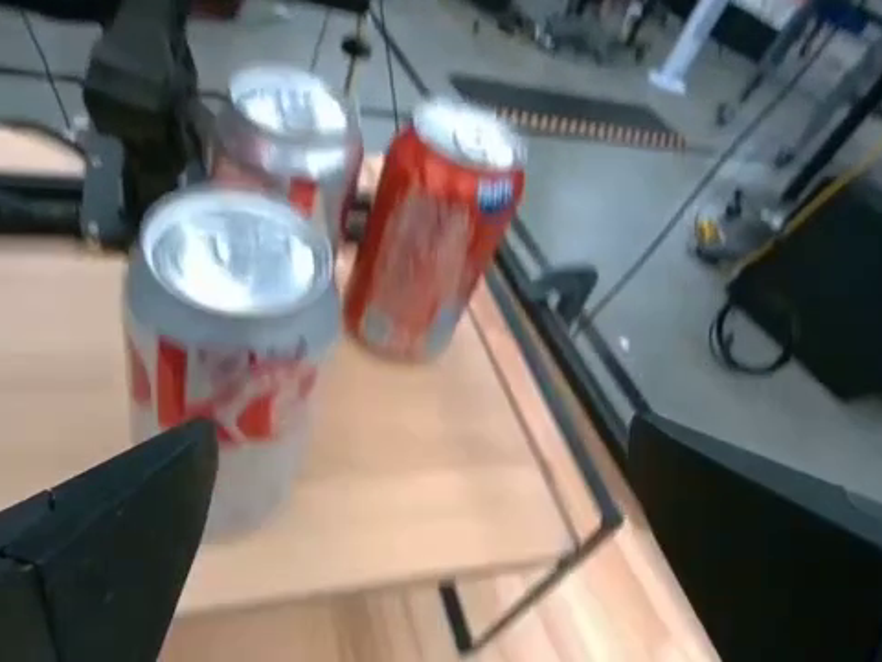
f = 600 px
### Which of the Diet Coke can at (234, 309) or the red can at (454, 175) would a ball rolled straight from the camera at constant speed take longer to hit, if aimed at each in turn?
the red can

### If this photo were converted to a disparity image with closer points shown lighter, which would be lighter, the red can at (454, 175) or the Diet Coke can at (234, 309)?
the Diet Coke can

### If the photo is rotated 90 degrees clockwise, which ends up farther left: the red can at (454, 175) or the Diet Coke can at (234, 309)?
the Diet Coke can

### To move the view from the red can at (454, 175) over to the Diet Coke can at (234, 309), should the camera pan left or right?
left

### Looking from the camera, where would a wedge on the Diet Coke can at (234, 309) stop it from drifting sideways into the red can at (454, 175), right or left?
right

